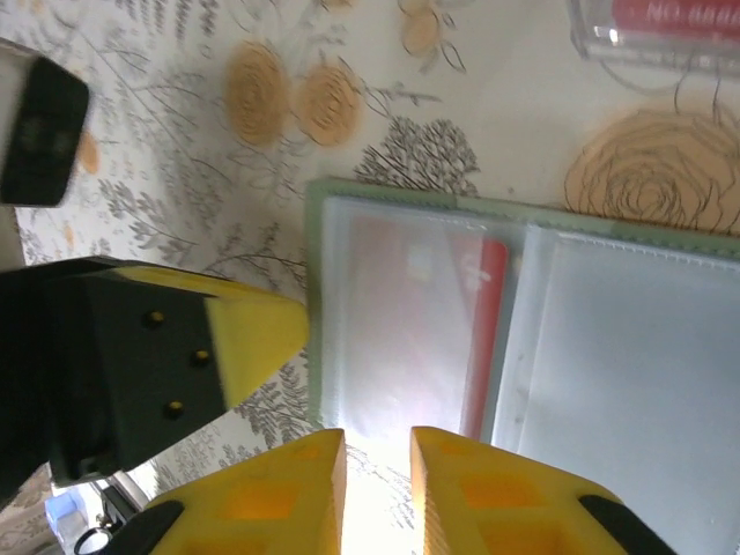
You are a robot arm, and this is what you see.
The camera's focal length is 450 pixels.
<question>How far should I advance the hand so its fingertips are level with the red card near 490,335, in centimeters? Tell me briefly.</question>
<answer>Roughly 4.0 cm ahead of the tips.</answer>
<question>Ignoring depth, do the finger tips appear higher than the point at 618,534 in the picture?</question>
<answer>Yes.</answer>
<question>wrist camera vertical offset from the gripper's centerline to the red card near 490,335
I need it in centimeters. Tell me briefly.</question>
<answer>The red card near 490,335 is 0.2 cm up.</answer>
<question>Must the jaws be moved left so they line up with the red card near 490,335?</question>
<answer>no</answer>
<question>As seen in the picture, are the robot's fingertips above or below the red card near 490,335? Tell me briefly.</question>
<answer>The robot's fingertips appear below the red card near 490,335 in the picture.</answer>
